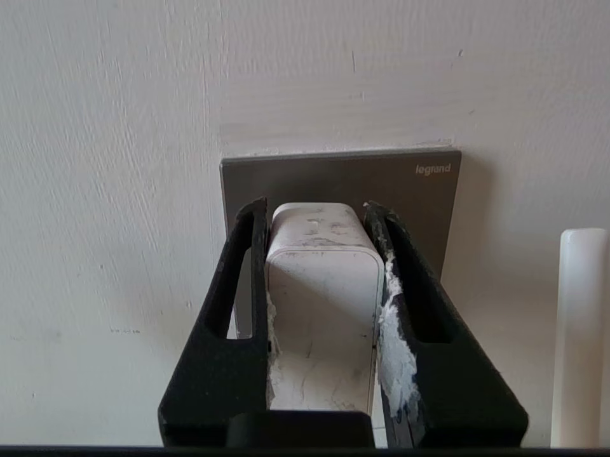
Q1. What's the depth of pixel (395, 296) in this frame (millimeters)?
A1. Its depth is about 89 mm.

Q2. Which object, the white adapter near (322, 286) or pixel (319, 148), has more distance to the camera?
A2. Pixel (319, 148) is more distant.

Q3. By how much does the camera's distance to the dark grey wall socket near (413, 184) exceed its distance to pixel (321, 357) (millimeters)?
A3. About 48 mm further away.

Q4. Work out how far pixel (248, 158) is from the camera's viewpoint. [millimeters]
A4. Around 144 mm.

